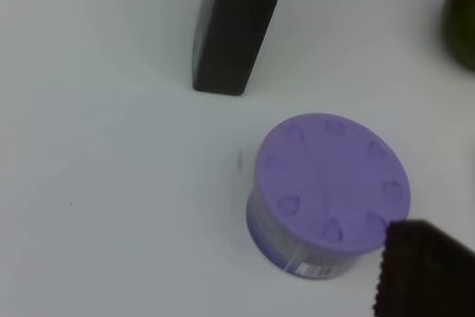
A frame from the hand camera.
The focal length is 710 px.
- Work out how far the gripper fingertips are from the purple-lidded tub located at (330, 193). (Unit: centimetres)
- 24.1 cm
